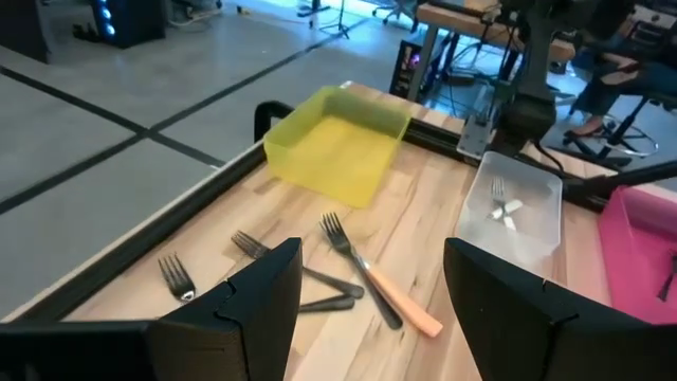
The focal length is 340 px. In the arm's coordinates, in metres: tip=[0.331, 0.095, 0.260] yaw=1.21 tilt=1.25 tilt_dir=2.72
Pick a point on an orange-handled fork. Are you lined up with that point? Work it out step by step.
Orange-handled fork: at (377, 280)
Spot straight below the gripper: below the picture
Gap right in the picture ≈ 0.072 m
Gap up in the picture ≈ 0.185 m
Picture right, in the arm's axes = (cos(yaw), sin(yaw)) = (cos(1.21), sin(1.21)) = (0.353, 0.936)
Picture up, in the arm's axes = (-sin(yaw), cos(yaw)) = (-0.936, 0.353)
Move = gap right · picture right + gap up · picture up = 0.072 · (0.353, 0.936) + 0.185 · (-0.936, 0.353) = (-0.148, 0.133) m
New position = tip + move = (0.331, 0.095) + (-0.148, 0.133) = (0.183, 0.228) m
Distance to move = √((-0.148)² + 0.133²) = 0.199 m
Lined up (within 0.02 m)? 0.199 ≥ 0.02, so no
